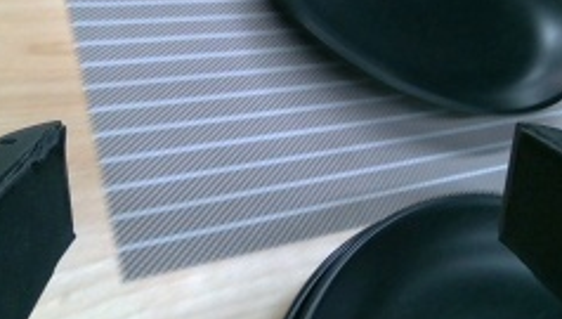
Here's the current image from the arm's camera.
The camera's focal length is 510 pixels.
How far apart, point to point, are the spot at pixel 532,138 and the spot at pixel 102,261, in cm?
15 cm
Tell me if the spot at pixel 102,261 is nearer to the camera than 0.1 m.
no
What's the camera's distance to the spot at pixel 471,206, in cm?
20 cm
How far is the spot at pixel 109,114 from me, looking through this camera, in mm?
218 mm
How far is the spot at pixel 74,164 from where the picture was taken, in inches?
8 in
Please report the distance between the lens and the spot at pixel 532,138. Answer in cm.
9 cm
